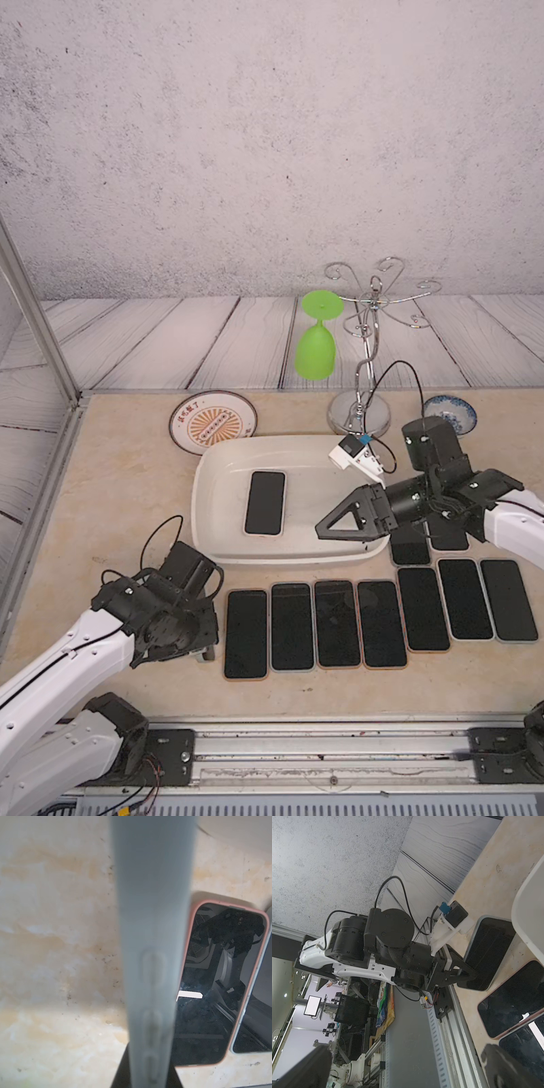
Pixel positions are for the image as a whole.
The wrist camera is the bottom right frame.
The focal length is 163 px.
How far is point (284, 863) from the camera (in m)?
0.526
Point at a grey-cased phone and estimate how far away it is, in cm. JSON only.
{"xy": [489, 951], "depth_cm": 30.5}
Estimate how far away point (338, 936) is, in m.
0.278
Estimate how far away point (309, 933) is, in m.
0.697
